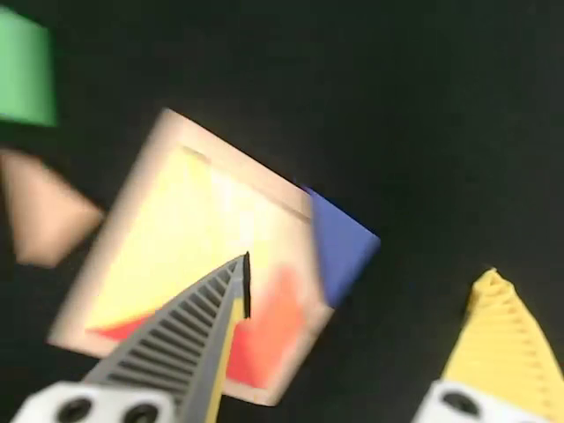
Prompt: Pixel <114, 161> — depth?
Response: 17.7 centimetres

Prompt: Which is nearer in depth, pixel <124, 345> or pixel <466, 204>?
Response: Pixel <124, 345>

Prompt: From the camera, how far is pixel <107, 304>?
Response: 19.0 centimetres

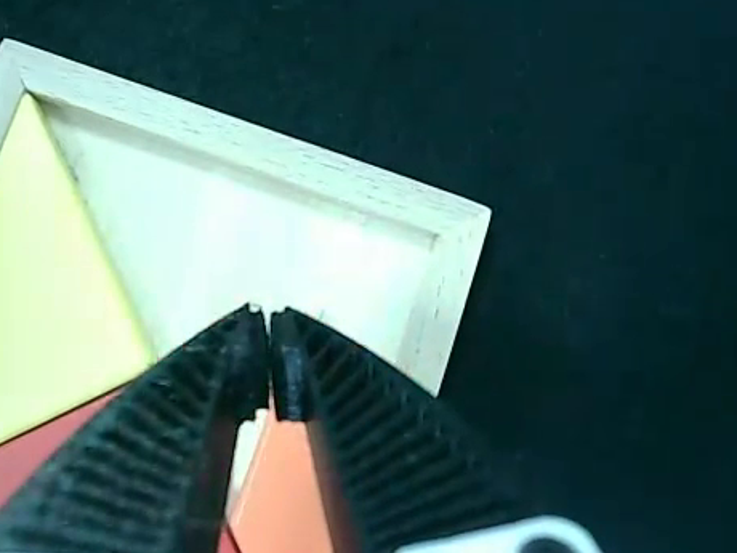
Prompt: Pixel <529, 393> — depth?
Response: 18.1 centimetres

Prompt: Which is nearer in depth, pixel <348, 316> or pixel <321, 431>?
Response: Pixel <321, 431>

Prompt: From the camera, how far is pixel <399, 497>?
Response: 9.1 centimetres

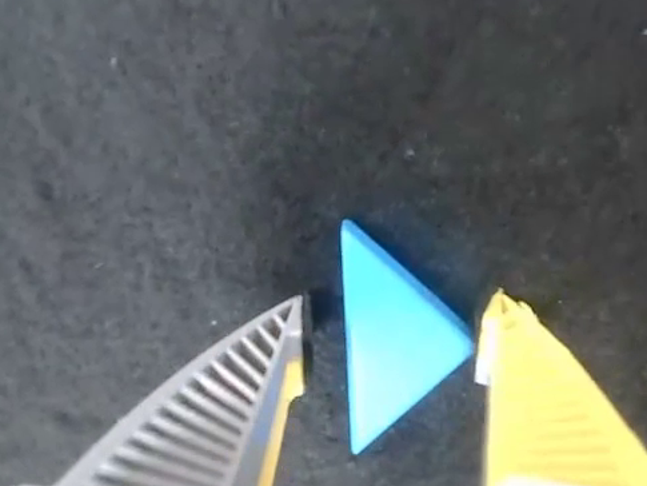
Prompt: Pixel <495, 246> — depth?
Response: 10.9 centimetres

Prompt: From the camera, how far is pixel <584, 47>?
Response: 9.5 centimetres

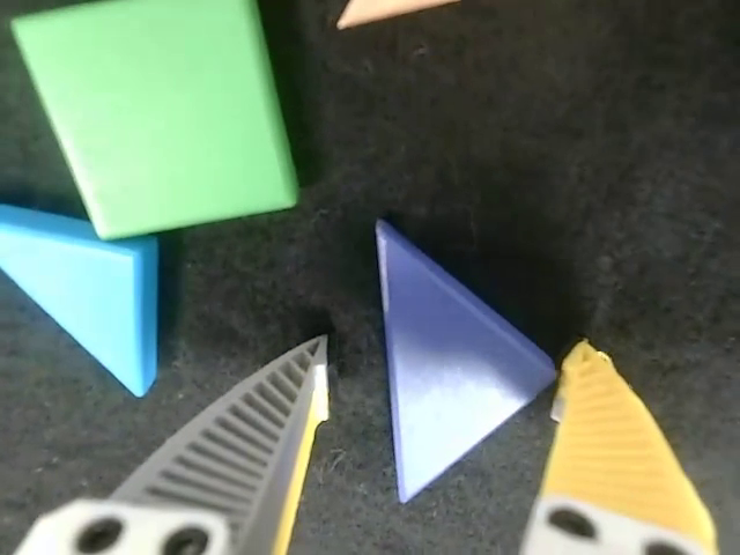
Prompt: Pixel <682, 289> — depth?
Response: 11.2 centimetres

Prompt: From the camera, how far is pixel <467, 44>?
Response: 9.2 centimetres

